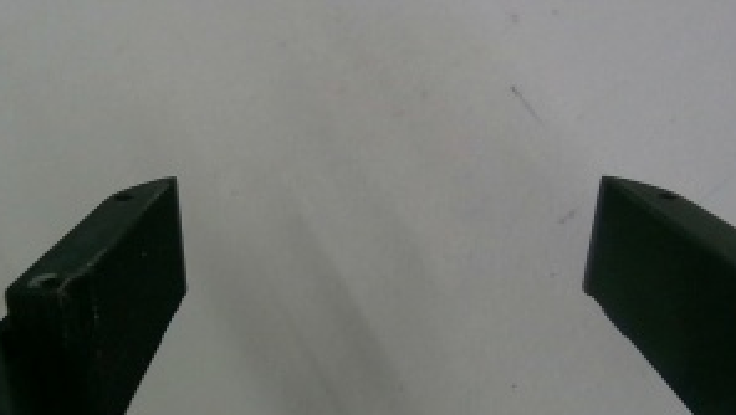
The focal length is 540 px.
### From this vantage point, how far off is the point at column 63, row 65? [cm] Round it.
It's 17 centimeters away.

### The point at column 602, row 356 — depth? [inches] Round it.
6 inches, roughly.

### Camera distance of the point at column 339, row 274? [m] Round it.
About 0.16 meters from the camera.

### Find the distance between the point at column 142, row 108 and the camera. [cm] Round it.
About 17 centimeters.

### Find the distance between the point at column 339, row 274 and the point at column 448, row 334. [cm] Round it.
Looks like 4 centimeters.

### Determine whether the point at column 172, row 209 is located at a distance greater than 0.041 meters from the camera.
Yes

